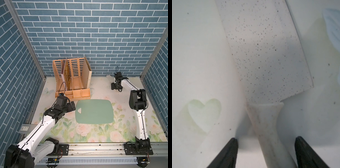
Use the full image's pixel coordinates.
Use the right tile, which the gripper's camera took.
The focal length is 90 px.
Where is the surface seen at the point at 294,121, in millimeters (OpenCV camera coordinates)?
(42, 39, 101)

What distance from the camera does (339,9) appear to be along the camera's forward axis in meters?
0.098

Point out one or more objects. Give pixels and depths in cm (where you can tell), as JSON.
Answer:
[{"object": "knife", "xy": [266, 54], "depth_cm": 9.9}, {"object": "cream handle", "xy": [268, 127]}]

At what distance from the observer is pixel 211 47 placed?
10.2cm

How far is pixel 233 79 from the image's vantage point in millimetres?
102

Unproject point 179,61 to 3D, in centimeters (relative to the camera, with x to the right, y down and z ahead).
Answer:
(-7.9, -2.2, 10.3)

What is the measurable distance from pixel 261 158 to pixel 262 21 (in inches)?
5.41

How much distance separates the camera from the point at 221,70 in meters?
0.102

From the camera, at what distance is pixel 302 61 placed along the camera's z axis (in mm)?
100

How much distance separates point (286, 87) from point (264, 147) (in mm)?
58

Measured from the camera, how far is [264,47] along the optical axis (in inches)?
3.92

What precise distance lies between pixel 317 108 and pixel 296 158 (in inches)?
2.08

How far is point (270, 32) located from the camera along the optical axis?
0.099m

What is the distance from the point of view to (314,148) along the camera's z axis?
0.329ft
